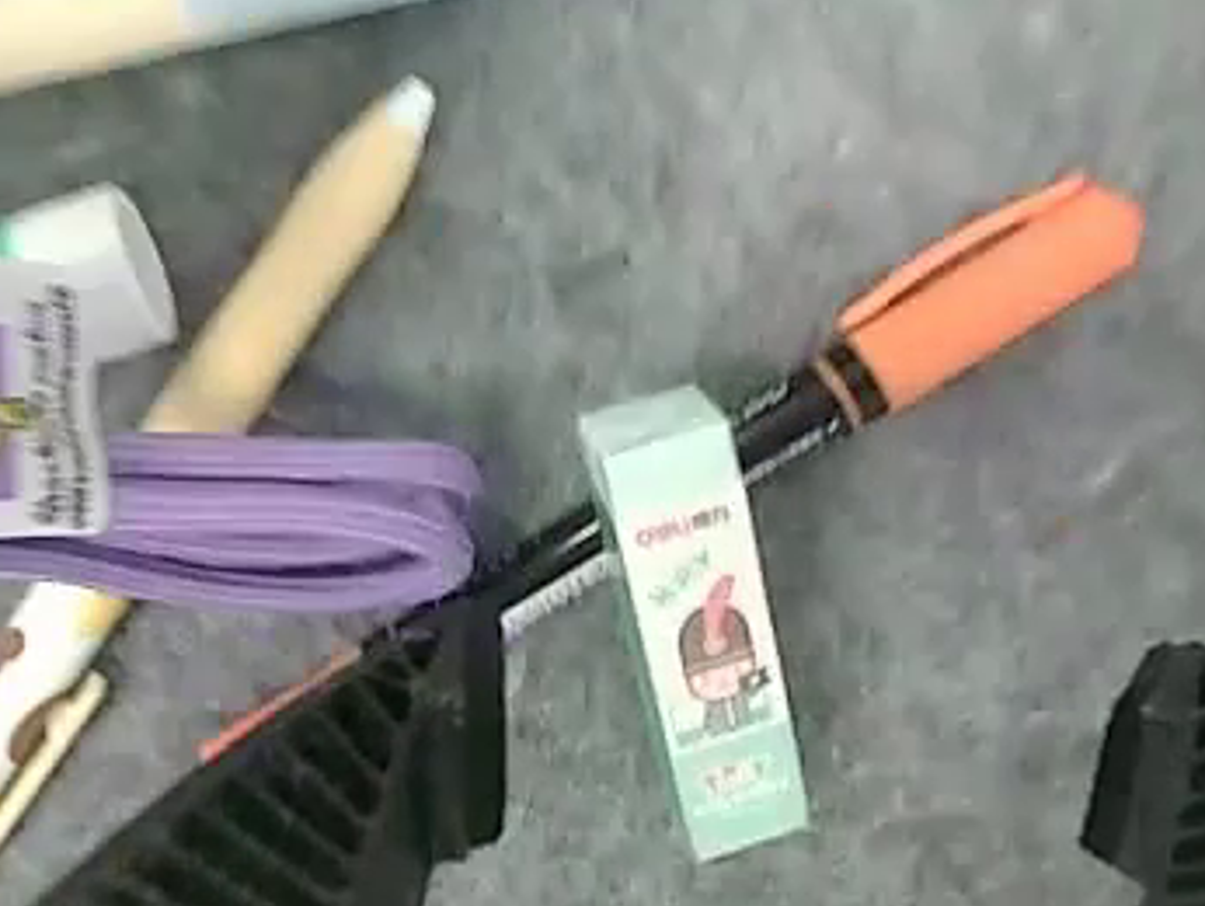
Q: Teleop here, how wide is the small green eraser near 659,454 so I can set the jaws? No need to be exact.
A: Around 2 cm.
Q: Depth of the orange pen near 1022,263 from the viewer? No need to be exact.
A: Around 21 cm.
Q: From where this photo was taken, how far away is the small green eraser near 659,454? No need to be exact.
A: Around 19 cm.
